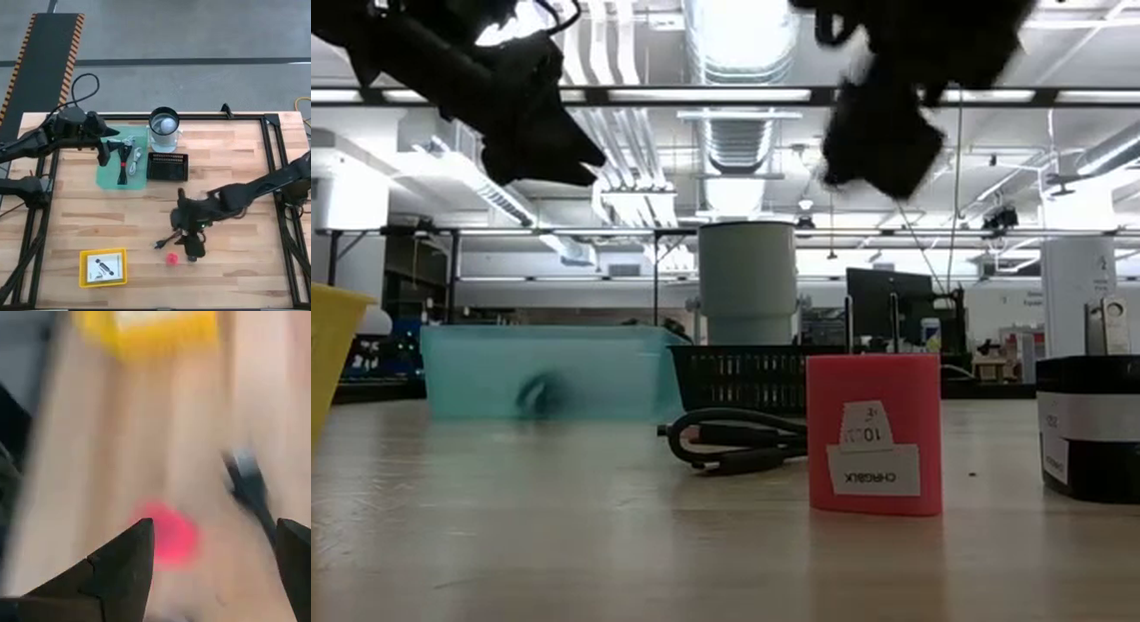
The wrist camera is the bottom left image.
- I want to know the distance between the gripper fingertips and the red block at (x=165, y=533).
- 9.1 centimetres
